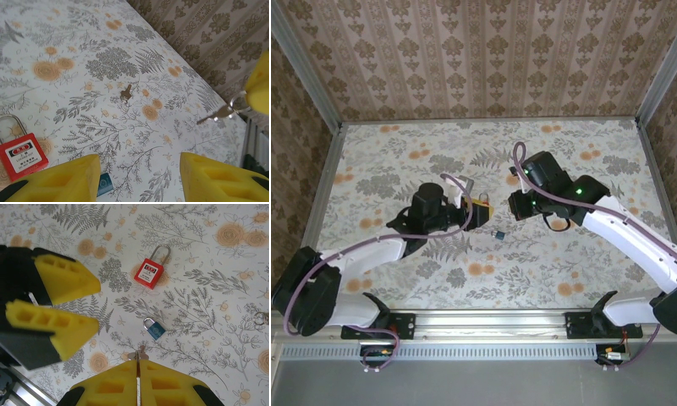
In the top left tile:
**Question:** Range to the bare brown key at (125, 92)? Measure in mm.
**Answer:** about 359 millimeters

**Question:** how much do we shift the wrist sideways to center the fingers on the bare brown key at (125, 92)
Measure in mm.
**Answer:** 26 millimeters left

